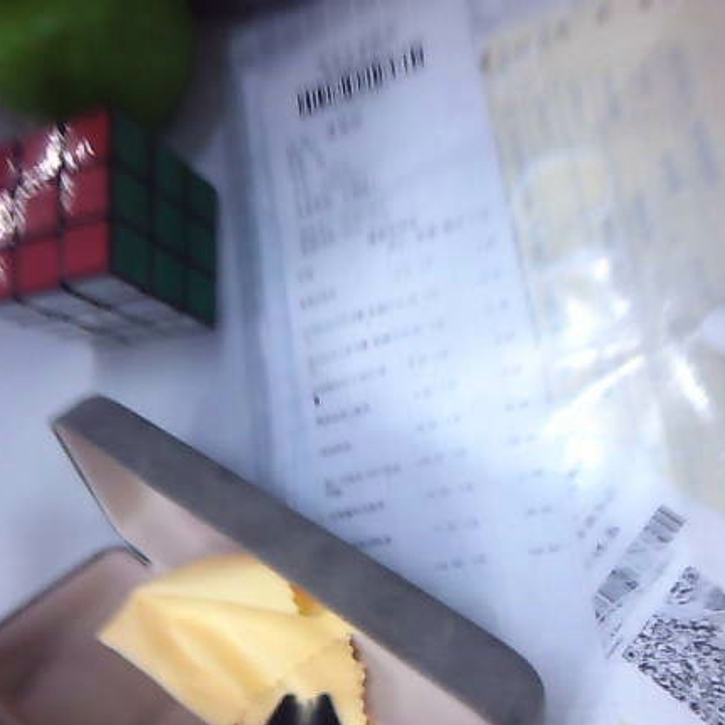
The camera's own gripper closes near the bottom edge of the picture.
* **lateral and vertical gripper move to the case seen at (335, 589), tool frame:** Left 2 millimeters; down 54 millimeters.
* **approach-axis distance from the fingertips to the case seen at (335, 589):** 72 millimeters.
